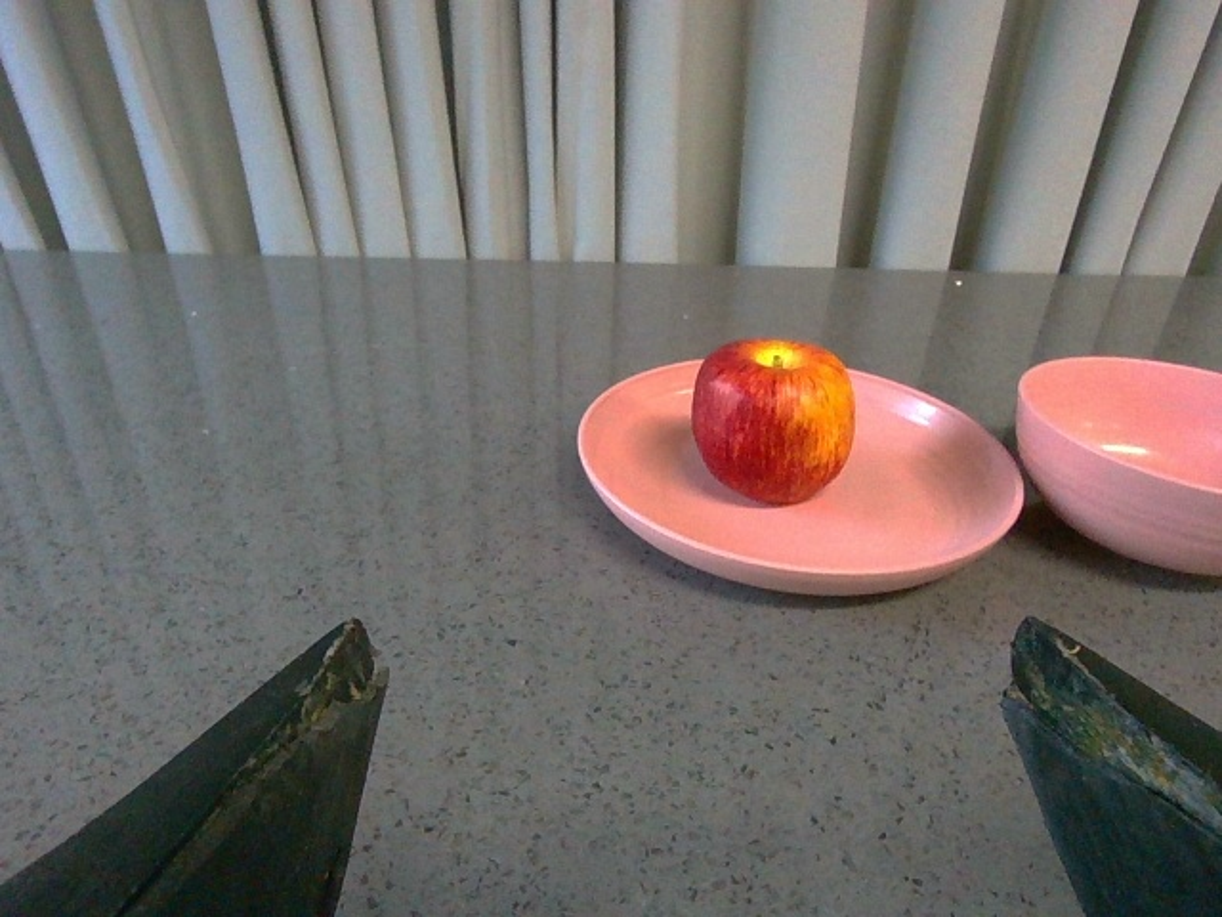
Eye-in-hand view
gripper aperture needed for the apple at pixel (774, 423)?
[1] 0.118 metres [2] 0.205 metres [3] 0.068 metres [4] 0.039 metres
[3] 0.068 metres
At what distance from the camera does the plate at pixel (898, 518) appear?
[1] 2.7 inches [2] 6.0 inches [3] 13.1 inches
[3] 13.1 inches
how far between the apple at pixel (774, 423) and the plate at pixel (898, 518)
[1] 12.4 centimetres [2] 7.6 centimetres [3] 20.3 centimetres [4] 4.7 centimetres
[2] 7.6 centimetres
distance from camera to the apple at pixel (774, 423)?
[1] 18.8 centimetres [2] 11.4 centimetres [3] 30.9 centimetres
[3] 30.9 centimetres
